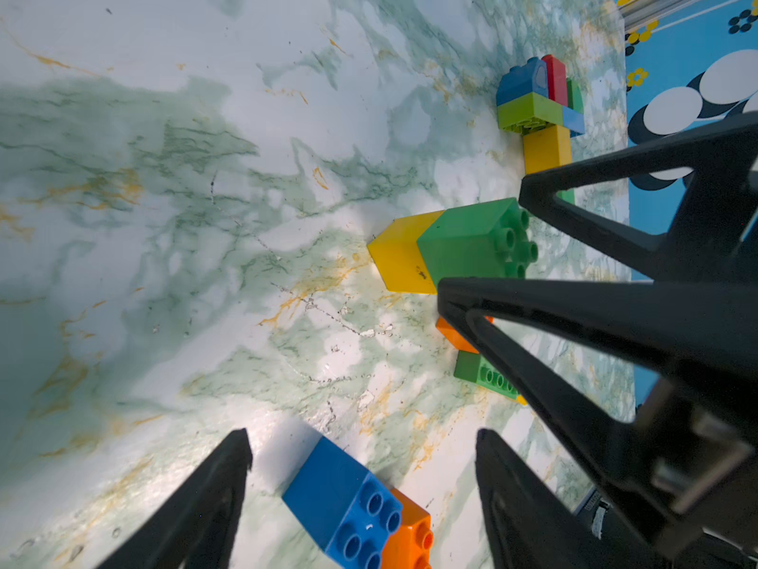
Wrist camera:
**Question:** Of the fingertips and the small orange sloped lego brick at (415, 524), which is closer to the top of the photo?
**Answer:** The fingertips are nearer the top of the photo than the small orange sloped lego brick at (415, 524).

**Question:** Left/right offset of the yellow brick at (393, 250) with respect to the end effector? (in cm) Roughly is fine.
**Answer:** About 2 cm right.

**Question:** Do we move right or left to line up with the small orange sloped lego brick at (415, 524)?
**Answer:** Hmm, right.

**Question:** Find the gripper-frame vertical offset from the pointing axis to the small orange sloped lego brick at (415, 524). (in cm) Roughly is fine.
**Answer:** Go 10 cm down.

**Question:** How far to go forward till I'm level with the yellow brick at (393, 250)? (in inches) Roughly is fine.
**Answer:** 4 in forward.

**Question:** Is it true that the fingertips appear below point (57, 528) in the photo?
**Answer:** No.

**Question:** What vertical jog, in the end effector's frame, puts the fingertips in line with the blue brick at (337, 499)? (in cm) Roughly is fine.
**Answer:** You'd move 6 cm down.

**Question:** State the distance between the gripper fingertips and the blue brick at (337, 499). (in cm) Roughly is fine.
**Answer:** roughly 6 cm

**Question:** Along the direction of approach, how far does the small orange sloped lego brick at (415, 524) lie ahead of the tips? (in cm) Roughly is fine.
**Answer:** 3 cm in the pointing direction.

